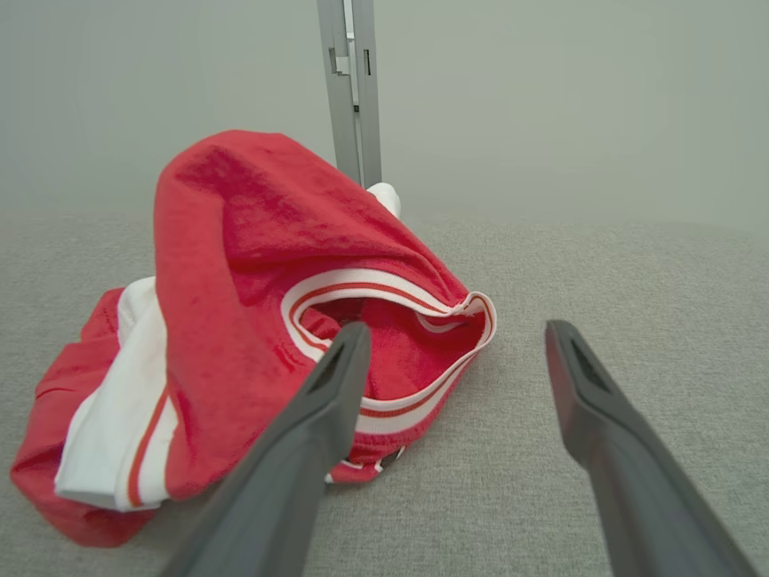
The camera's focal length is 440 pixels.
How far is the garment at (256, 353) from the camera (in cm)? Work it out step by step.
True span ≈ 18.9 cm
Edge pixels: (124, 541), (370, 194)
Span in pixels = √((370 - 124)² + (541 - 194)²) = 425 px
Depth = focal length · true span / span in pixels = 440 · 18.9 / 425 = 19.6 cm
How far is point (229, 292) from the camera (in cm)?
16.5
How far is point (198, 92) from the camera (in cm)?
69.9
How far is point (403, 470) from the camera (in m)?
0.207
